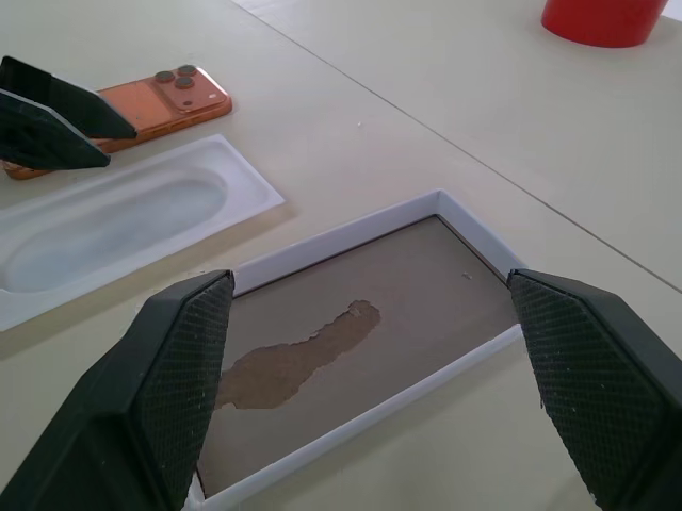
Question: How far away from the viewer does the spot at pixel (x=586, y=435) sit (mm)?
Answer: About 71 mm from the camera.

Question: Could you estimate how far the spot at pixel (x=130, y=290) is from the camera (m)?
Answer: Approximately 0.229 m.

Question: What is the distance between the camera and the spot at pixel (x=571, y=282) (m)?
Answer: I'd say 0.083 m.

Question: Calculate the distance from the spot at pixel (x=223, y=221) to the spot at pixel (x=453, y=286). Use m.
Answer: Around 0.143 m.

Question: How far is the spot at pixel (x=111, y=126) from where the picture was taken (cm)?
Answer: Roughly 28.2 cm from the viewpoint.

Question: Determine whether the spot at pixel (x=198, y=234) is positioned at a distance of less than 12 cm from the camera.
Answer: nope

